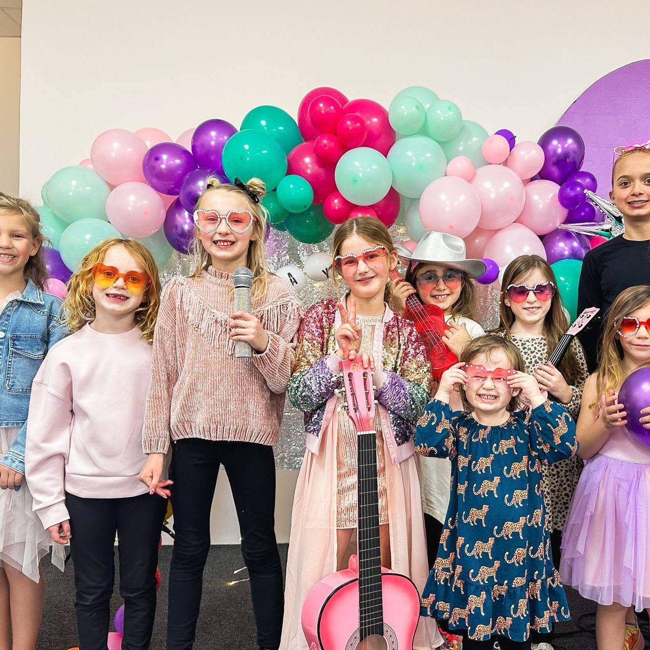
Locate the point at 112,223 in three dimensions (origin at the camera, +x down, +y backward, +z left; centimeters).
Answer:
(-50, -304, 104)

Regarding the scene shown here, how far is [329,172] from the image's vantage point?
9.69 ft

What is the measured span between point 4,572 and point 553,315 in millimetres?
2277

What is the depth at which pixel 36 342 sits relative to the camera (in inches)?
88.3

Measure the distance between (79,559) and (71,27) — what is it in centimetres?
297

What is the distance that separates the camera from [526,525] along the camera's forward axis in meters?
1.84

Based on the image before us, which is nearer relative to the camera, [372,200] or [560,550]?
[560,550]

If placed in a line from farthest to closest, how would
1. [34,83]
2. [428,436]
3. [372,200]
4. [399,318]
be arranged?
1. [34,83]
2. [372,200]
3. [399,318]
4. [428,436]

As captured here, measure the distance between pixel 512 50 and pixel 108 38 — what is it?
2.36 m

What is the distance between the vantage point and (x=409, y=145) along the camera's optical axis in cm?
292

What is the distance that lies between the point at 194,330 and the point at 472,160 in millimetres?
1799

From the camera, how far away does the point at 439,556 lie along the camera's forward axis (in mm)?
1900

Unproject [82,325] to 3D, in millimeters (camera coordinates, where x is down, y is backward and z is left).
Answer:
(3, -2241, 876)

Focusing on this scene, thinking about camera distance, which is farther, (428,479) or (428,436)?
(428,479)

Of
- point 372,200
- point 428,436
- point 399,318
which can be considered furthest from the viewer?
point 372,200

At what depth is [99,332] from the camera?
219 cm

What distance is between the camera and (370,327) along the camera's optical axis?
214cm

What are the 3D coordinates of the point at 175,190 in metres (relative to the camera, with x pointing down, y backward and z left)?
(-0.66, -3.04, 0.73)

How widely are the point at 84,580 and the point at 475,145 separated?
2577 mm

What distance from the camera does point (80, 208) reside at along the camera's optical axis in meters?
3.04

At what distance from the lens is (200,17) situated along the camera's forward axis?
361 cm

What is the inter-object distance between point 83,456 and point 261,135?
64.3 inches

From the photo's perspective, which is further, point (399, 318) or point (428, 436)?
point (399, 318)
